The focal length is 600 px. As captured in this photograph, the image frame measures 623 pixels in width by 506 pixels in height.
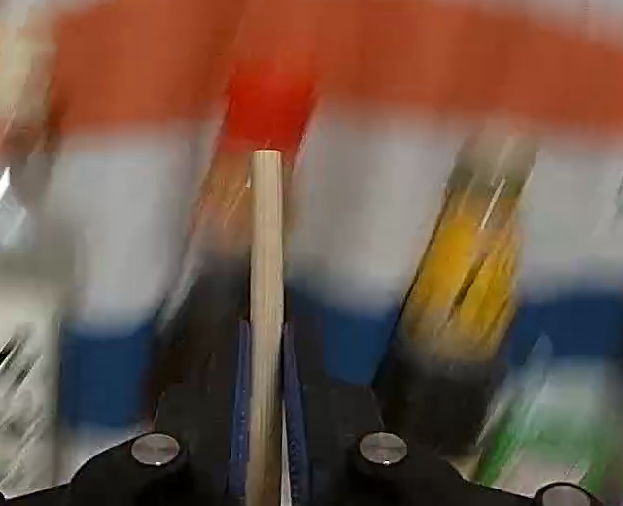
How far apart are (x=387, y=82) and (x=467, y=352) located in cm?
12.0

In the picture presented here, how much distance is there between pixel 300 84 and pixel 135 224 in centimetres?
8.5

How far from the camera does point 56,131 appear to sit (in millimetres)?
219

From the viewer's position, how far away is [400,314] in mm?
265

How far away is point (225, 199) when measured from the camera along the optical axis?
0.22 meters

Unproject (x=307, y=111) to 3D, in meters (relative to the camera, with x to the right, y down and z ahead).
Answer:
(-0.001, -0.053, 0.220)

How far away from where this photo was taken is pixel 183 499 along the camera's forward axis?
0.07 metres

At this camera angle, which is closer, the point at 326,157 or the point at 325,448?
the point at 325,448

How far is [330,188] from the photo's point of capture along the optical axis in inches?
10.56

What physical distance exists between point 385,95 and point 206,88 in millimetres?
77

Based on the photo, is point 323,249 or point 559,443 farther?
point 559,443

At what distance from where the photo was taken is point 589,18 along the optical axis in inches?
9.50

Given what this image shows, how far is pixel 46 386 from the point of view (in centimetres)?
19.4

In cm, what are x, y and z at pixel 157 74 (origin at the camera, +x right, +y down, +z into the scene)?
(-5.7, -6.6, 20.9)

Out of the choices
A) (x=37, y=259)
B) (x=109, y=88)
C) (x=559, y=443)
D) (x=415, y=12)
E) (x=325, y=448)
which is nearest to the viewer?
(x=325, y=448)

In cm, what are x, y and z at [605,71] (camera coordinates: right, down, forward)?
(14.5, -8.3, 25.7)

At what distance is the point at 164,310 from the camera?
9.34 inches

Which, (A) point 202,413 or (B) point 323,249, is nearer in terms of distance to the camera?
(A) point 202,413

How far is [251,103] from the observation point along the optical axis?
8.50 inches

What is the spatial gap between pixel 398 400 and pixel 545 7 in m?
0.19

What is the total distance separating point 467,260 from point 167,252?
0.410 ft

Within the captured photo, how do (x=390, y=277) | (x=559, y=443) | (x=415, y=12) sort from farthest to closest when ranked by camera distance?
(x=559, y=443)
(x=390, y=277)
(x=415, y=12)

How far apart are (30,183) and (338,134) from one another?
0.13m
